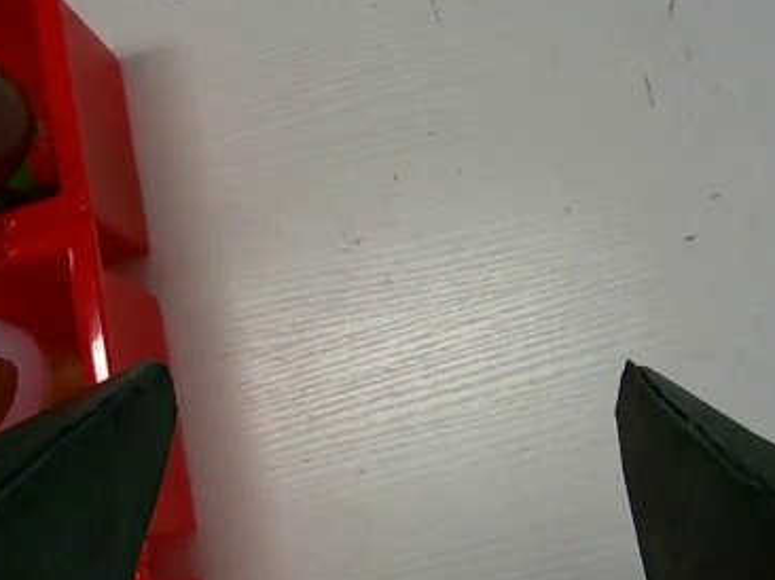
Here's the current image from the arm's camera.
Operator: How far to the left or right of where the gripper is pointing is the red tray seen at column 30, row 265 (inches)? Just the number. Count right as positive.
Robot: -5.3
Operator: Question for the scene: gripper goes 7.9 inches ahead in its facing direction — is the red tray still beyond it?
Robot: Nope.
